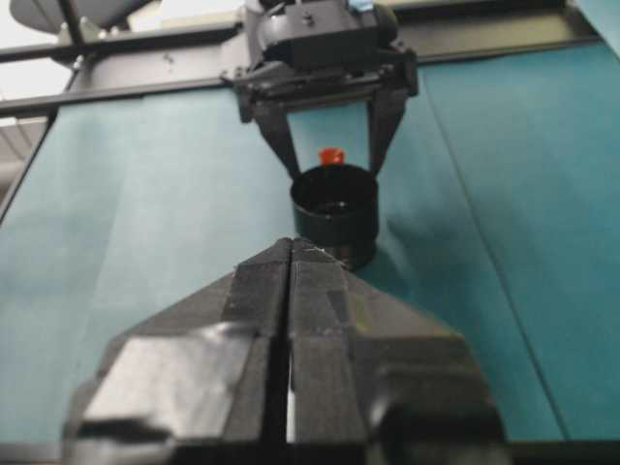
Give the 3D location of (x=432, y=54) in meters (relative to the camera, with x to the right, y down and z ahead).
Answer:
(0.148, -0.277, 0.811)

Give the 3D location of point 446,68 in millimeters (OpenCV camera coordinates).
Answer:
(160, -250, 783)

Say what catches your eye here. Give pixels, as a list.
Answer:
- glossy black cup holder (334, 208)

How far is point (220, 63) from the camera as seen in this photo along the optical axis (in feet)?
2.800

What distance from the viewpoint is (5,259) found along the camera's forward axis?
0.562 m

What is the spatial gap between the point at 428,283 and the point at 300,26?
0.722 ft

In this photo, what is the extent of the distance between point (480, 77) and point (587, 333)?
428 mm

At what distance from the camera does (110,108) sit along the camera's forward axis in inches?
30.61

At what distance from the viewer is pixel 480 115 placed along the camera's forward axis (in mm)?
685

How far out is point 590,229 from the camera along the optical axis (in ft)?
1.720

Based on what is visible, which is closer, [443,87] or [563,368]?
[563,368]

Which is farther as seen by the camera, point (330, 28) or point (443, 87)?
point (443, 87)

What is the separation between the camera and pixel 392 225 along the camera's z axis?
0.551 m

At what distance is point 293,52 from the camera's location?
404mm

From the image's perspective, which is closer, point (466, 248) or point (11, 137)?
point (466, 248)

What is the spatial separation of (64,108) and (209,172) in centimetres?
28.8

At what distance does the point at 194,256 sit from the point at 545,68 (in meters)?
0.513

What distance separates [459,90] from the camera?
0.735 metres
